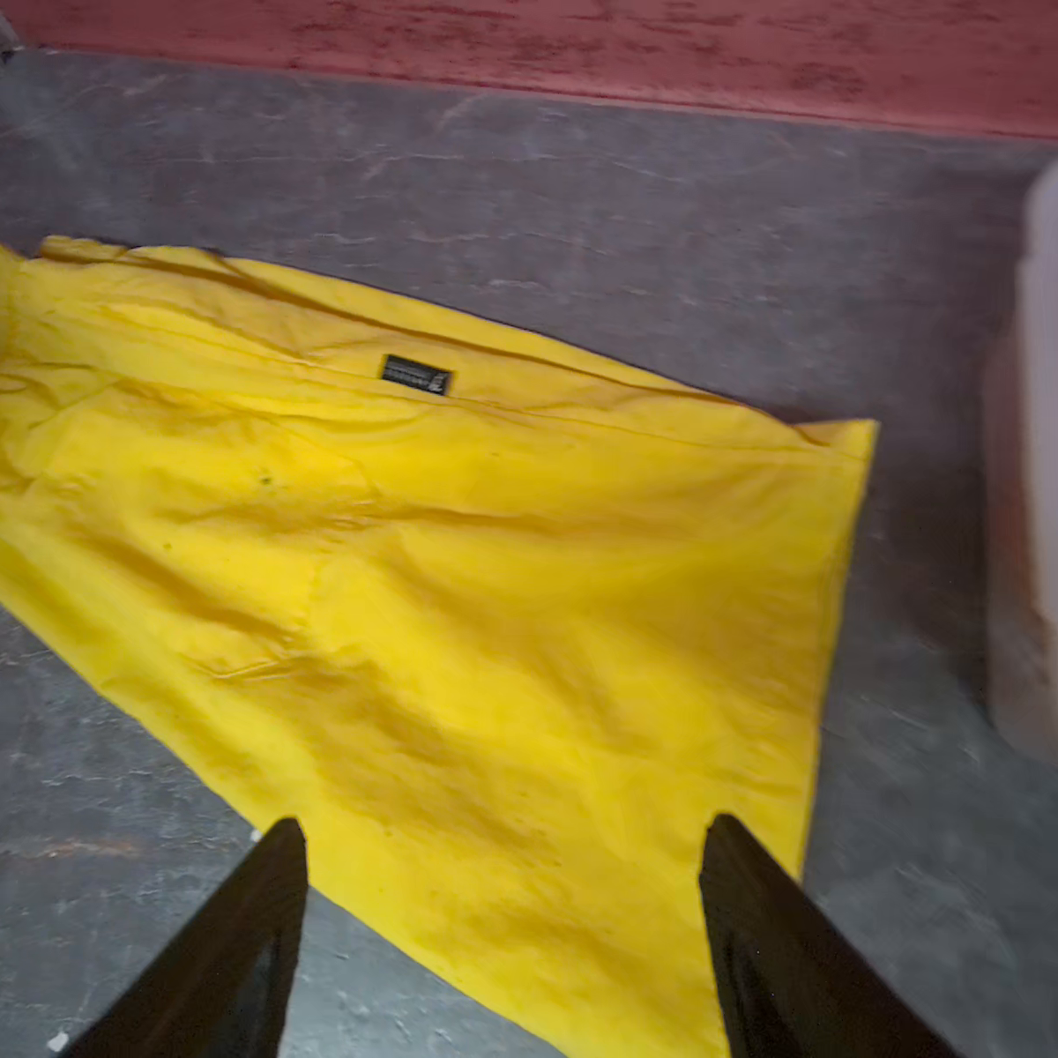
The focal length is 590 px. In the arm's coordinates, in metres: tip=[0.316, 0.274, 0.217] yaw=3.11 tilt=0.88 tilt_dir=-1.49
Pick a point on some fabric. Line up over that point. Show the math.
Fabric: at (467, 622)
Where the gripper would land: (547, 809)
Error right in the image ≈ -0.037 m
Error up in the image ≈ 0.080 m
Image right, in the arm's axes = (cos(yaw), sin(yaw)) = (cos(3.11), sin(3.11)) = (-1.000, 0.032)
Image up, in the arm's axes = (-sin(yaw), cos(yaw)) = (-0.032, -1.000)
Move = error right × image right + error up × image up = -0.037 × (-1.000, 0.032) + 0.080 × (-0.032, -1.000) = (0.034, -0.081) m
Goal = tip + move = (0.316, 0.274) + (0.034, -0.081) = (0.350, 0.193) m
Distance to move = √(0.034² + (-0.081)²) = 0.088 m
Lined up to begin with (within 0.02 m)? 0.088 ≥ 0.02, so no
